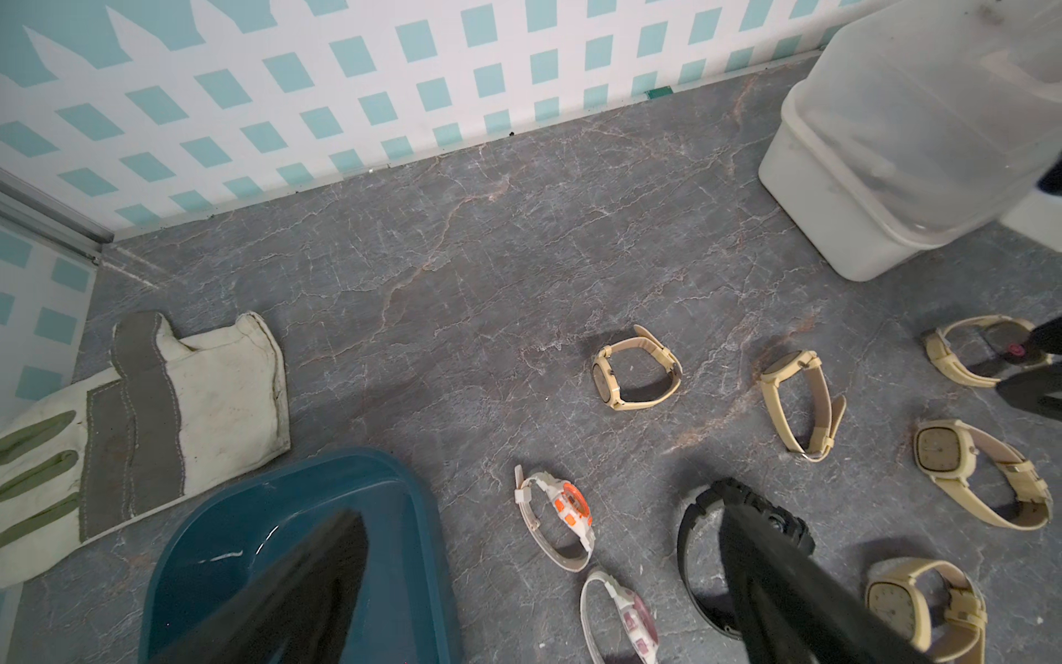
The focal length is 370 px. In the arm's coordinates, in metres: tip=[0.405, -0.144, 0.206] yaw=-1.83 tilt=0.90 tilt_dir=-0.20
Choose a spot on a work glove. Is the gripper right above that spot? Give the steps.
Work glove: pixel (143, 414)
Going straight down, the gripper lands at: (555, 513)
Offset right in the image ~ -0.350 m
Offset up in the image ~ 0.071 m
Image right, in the arm's axes = (cos(yaw), sin(yaw)) = (cos(-1.83), sin(-1.83)) = (-0.256, -0.967)
Image up, in the arm's axes = (-sin(yaw), cos(yaw)) = (0.967, -0.256)
Move = offset right * image right + offset up * image up = -0.350 * (-0.256, -0.967) + 0.071 * (0.967, -0.256) = (0.158, 0.320) m
Target = tip + move = (0.405, -0.144) + (0.158, 0.320) = (0.563, 0.176) m
Distance to move = sqrt(0.158**2 + 0.320**2) = 0.357 m
Lined up (within 0.02 m)? 0.357 >= 0.02, so no
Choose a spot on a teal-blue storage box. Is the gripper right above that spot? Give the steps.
Teal-blue storage box: pixel (229, 534)
Going straight down, the gripper lands at: (555, 513)
Offset right in the image ~ -0.223 m
Offset up in the image ~ -0.011 m
Image right, in the arm's axes = (cos(yaw), sin(yaw)) = (cos(-1.83), sin(-1.83)) = (-0.256, -0.967)
Image up, in the arm's axes = (-sin(yaw), cos(yaw)) = (0.967, -0.256)
Move = offset right * image right + offset up * image up = -0.223 * (-0.256, -0.967) + (-0.011) * (0.967, -0.256) = (0.046, 0.218) m
Target = tip + move = (0.405, -0.144) + (0.046, 0.218) = (0.451, 0.074) m
Distance to move = sqrt(0.046**2 + 0.218**2) = 0.223 m
Lined up (within 0.02 m)? 0.223 >= 0.02, so no
